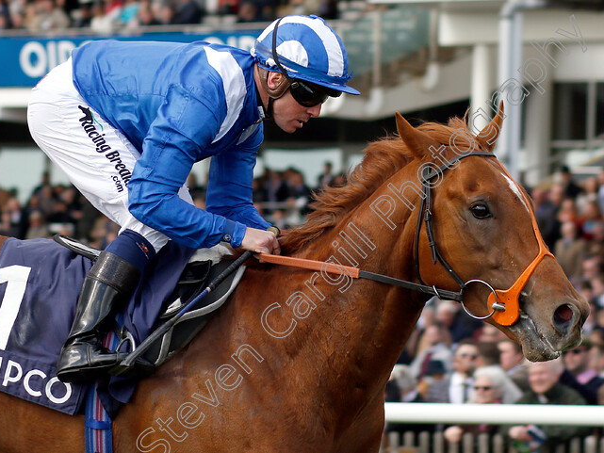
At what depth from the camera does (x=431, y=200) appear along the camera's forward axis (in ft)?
16.5

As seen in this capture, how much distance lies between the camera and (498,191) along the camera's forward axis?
15.9 ft

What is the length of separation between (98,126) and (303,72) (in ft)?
2.68

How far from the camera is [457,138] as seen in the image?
520 centimetres

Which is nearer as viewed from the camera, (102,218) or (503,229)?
(503,229)

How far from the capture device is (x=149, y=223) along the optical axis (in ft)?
16.7

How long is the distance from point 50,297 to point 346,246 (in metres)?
0.98

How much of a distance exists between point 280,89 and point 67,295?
0.96m

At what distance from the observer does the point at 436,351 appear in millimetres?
10999

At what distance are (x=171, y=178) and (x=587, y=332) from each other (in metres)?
7.06

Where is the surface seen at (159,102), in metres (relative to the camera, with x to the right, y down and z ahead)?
(-0.46, -0.40, 5.37)

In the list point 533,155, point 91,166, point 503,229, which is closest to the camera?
point 503,229

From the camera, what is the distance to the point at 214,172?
6.31 metres

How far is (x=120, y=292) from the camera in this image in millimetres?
5164

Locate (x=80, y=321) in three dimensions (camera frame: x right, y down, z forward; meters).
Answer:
(-0.68, 0.29, 5.12)

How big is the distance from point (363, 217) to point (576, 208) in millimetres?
9396

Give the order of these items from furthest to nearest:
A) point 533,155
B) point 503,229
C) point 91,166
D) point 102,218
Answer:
point 533,155 > point 102,218 > point 91,166 > point 503,229

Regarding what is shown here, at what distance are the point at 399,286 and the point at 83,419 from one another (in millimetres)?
1073

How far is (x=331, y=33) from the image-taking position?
17.8 ft

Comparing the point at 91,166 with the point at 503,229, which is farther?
the point at 91,166

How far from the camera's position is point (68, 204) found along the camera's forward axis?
21.4 metres

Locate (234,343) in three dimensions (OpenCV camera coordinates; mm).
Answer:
(-213, 367, 5240)

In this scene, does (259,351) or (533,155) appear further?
(533,155)
